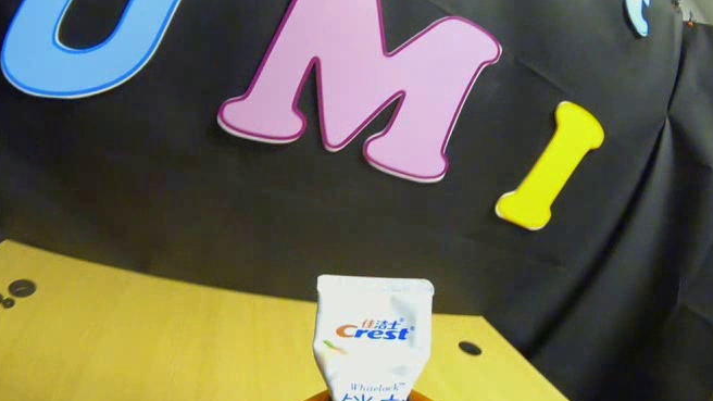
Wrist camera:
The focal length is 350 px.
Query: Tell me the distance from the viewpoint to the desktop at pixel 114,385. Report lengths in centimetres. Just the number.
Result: 28.6
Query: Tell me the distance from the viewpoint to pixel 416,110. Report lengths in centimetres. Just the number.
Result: 50.4
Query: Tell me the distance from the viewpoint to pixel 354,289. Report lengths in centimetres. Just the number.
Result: 13.8
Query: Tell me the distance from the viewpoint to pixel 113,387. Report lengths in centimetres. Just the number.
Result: 28.1
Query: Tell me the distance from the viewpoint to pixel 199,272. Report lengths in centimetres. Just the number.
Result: 54.4
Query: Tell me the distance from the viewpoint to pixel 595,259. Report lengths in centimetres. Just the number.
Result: 75.1
